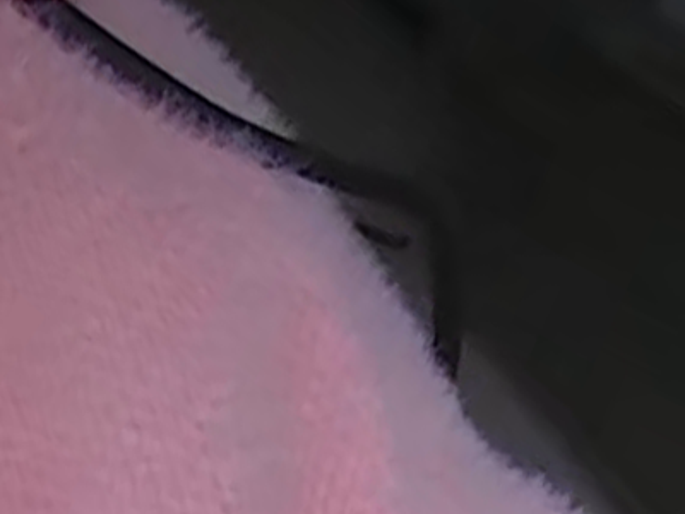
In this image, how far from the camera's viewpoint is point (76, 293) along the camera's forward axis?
168mm

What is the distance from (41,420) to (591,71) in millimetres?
1156

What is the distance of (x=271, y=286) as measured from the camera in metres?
0.183

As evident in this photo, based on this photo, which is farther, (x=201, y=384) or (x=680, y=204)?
(x=680, y=204)

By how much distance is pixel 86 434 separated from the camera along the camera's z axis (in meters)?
0.166

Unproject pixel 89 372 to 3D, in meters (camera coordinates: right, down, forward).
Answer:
(-0.032, 0.014, 0.167)

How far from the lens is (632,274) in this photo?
1.352 metres

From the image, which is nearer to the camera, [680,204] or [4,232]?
[4,232]

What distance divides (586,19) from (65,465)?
1.168 m

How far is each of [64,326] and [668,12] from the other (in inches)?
42.09

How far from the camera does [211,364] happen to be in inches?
6.82

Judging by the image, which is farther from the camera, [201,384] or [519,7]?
[519,7]

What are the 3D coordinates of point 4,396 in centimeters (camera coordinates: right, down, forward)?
(-4.2, 1.7, 16.5)

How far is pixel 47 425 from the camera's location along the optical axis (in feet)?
0.544

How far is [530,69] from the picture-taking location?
1.322m

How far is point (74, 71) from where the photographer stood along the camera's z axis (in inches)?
6.99

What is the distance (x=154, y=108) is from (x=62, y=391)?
0.134ft

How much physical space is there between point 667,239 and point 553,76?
7.55 inches

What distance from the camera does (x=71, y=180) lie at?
0.553ft

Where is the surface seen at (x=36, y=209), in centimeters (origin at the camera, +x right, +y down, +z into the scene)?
(-3.8, -0.6, 16.7)

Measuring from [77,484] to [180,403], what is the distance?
16 millimetres
